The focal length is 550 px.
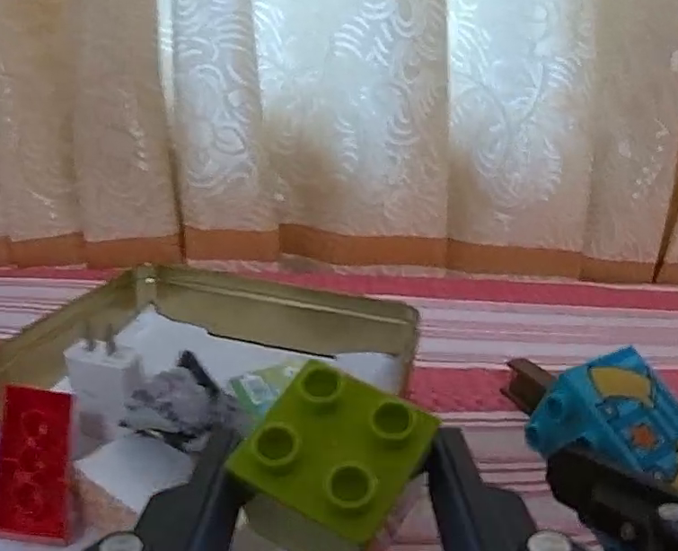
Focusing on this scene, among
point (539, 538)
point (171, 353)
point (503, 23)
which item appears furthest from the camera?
point (503, 23)

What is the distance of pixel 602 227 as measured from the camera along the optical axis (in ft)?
1.737

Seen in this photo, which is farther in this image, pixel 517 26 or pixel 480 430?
pixel 517 26

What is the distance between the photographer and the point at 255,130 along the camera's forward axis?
0.450 m

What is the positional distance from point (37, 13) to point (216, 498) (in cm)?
46.7

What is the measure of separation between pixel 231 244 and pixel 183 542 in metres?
0.427

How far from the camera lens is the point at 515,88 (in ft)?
1.512

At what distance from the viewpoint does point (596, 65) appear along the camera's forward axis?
449 millimetres

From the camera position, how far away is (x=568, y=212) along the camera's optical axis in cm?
50.9

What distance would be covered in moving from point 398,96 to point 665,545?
0.405 m

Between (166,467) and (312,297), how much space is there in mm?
163

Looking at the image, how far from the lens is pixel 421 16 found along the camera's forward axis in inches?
16.23

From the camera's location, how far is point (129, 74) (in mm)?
417

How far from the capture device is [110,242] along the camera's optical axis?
18.71 inches

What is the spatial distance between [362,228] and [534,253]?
0.181 meters

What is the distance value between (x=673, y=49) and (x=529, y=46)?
0.166m

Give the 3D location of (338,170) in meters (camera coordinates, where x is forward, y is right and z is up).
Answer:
(0.482, -0.001, 0.094)

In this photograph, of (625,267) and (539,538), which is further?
(625,267)

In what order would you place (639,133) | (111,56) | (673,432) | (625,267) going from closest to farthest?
(673,432), (111,56), (639,133), (625,267)

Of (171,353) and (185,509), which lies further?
(171,353)

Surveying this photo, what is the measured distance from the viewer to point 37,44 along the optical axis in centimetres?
39.6

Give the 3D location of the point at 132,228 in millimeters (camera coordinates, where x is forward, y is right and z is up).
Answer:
(473, -187, 44)

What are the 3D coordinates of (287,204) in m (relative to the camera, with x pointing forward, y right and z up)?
(0.504, -0.047, 0.066)
